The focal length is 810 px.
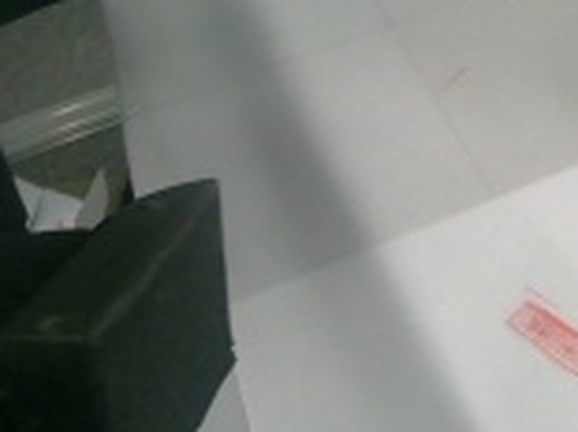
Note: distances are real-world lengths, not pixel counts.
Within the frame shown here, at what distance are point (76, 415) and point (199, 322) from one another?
0.085 feet

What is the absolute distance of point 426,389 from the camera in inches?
8.34

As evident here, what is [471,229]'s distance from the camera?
0.239 m

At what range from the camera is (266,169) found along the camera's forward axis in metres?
0.277

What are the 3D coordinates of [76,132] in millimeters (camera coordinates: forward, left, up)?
(1354, 328, 135)

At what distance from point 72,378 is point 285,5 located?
27.6cm

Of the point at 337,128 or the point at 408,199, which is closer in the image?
the point at 408,199

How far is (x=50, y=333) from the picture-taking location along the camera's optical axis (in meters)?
0.073

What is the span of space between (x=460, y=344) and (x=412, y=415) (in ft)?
0.077

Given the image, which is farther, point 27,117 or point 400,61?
point 27,117

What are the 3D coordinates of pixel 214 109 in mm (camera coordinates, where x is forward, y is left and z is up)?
(302, 26, 39)

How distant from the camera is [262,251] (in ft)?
0.839

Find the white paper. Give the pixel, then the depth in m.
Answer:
(512,392), 0.204 m

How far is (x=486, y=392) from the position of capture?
0.677 ft

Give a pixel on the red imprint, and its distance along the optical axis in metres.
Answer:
(568, 344), 0.208 metres

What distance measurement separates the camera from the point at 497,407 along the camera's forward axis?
0.667 ft

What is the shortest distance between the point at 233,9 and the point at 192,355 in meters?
0.261

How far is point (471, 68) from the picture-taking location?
0.281 metres

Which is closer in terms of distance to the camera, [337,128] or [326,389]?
[326,389]
